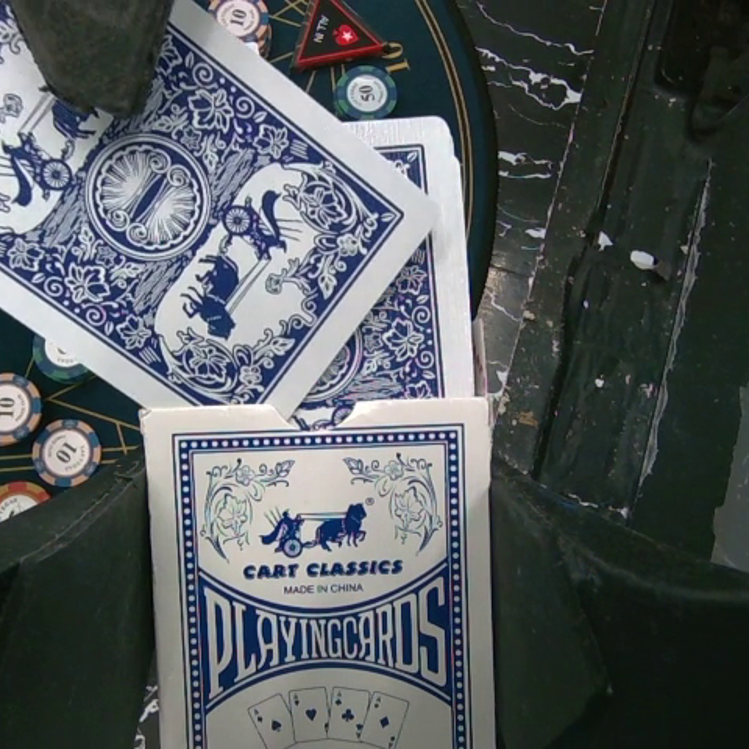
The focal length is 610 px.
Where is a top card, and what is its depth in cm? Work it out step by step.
Position in the image: (205, 242)
Edge pixels: (40, 333), (238, 44)
Apparent size = √((238 - 40)² + (333 - 44)²) = 350 px
Actual size ≈ 6.6 cm
Depth = focal length · actual size / apparent size = 610 · 6.6 / 350 = 11.5 cm
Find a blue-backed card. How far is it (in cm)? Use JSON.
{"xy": [409, 350], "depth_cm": 11.6}
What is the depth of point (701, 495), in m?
0.386
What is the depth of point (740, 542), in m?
0.384
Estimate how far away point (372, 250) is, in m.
0.114
